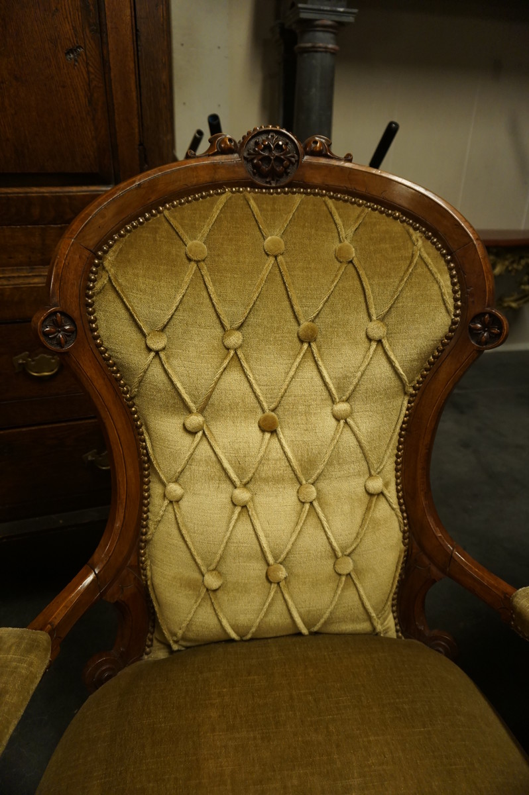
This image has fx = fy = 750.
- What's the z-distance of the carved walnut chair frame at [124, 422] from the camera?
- ~859 millimeters
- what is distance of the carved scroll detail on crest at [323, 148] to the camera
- ~820 millimeters
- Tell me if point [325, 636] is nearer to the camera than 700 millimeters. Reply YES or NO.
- NO
